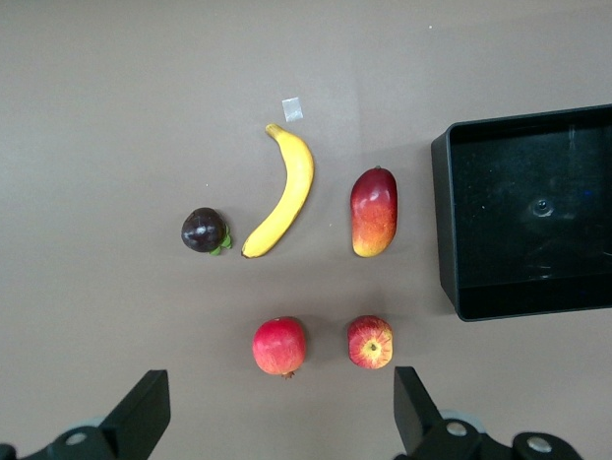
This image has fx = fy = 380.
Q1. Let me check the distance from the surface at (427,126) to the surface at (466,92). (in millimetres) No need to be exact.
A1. 70

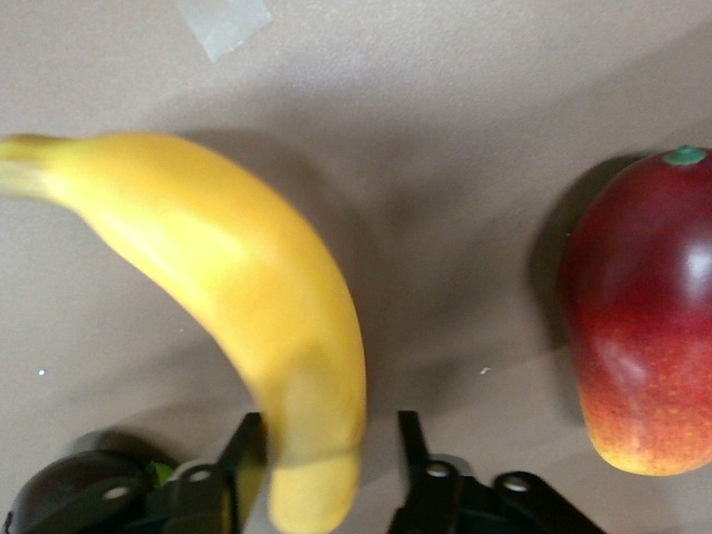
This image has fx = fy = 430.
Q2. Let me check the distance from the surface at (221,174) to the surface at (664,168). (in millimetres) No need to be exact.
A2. 126

